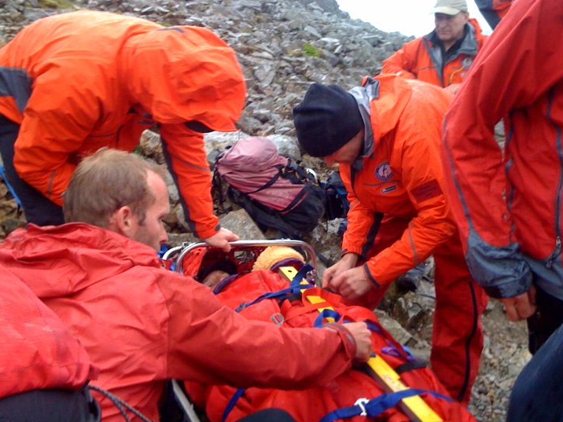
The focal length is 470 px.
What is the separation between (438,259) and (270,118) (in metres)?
5.70

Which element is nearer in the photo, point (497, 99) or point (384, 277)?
point (497, 99)

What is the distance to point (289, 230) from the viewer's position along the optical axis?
551 cm

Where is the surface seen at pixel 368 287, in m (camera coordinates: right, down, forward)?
(0.55, 0.48, 3.01)

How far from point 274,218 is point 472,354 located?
278 centimetres

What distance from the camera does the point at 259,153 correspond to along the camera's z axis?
18.4ft

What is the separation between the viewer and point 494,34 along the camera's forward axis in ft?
5.71

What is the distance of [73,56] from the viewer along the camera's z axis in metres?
2.67

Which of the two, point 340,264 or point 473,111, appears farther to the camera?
point 340,264

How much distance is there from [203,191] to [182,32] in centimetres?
115

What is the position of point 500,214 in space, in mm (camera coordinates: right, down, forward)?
(881, 15, 1902)

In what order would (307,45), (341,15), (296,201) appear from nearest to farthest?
1. (296,201)
2. (307,45)
3. (341,15)

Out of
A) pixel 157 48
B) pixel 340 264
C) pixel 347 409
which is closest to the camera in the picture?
pixel 347 409

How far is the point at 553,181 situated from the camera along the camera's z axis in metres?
1.76

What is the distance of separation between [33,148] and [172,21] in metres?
12.1

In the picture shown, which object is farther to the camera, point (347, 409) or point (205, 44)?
point (205, 44)

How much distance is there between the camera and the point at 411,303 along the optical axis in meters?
4.83

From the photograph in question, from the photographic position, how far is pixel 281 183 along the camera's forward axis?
5.58 metres

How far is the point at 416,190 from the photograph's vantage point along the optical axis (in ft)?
9.11

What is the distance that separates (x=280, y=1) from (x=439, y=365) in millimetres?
20898

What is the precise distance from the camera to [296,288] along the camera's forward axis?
2.99 metres

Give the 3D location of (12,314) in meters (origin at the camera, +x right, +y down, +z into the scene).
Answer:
(-0.50, 0.19, 0.89)

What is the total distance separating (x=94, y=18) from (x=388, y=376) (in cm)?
267
